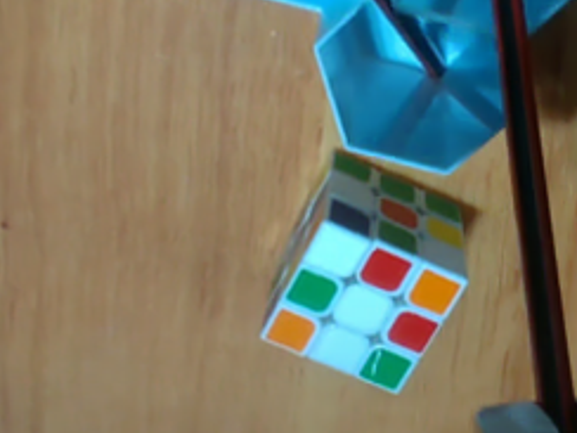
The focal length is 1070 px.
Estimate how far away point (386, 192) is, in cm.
39.1
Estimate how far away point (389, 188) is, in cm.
39.6
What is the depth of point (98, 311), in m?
0.441
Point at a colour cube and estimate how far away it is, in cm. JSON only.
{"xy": [370, 282], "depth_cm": 36.6}
